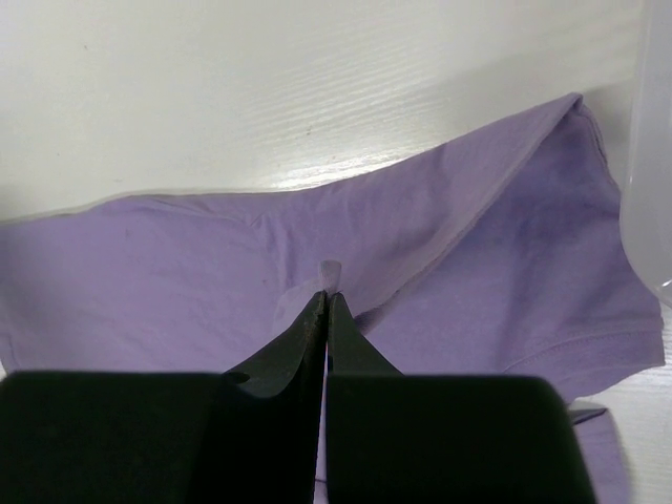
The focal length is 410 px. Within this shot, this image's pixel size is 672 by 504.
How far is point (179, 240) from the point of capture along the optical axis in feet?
1.134

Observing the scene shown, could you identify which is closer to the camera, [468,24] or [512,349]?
[468,24]

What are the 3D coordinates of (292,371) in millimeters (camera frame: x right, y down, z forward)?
(-10, 23, 79)

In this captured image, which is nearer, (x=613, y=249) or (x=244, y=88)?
(x=613, y=249)

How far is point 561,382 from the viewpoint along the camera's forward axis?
0.814ft

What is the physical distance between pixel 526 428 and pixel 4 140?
530mm

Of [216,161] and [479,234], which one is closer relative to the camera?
[479,234]

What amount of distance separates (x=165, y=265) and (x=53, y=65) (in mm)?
199

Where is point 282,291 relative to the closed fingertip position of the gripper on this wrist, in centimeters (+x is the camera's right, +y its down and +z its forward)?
(-4.2, 1.3, 16.7)

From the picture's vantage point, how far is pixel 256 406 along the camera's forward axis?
1.70 inches

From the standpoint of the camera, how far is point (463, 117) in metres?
0.235

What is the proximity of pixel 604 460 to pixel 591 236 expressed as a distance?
14.3 centimetres

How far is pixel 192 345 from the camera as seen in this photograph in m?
0.369

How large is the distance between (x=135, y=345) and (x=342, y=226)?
26.1 centimetres

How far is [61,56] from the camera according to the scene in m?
0.348

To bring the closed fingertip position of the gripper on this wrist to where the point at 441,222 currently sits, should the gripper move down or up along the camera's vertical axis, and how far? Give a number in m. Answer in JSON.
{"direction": "up", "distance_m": 0.036}

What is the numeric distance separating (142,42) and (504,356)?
345 millimetres

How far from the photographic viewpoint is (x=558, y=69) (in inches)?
8.34

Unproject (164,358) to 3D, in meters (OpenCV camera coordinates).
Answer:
(-0.172, 0.104, 0.389)

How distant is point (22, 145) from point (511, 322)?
46.6cm

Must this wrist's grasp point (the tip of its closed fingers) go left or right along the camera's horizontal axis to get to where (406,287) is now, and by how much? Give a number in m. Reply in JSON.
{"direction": "right", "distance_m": 0.046}

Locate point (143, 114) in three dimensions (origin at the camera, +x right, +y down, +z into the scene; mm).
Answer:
(-162, -108, 328)

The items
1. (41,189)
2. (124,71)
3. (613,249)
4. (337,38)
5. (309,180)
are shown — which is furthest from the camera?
(41,189)

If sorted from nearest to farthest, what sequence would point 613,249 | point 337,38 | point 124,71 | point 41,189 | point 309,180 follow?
point 613,249 < point 337,38 < point 309,180 < point 124,71 < point 41,189

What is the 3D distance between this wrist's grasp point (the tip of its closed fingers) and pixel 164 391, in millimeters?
117

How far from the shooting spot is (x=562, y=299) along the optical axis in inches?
9.31

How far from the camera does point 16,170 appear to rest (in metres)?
0.412
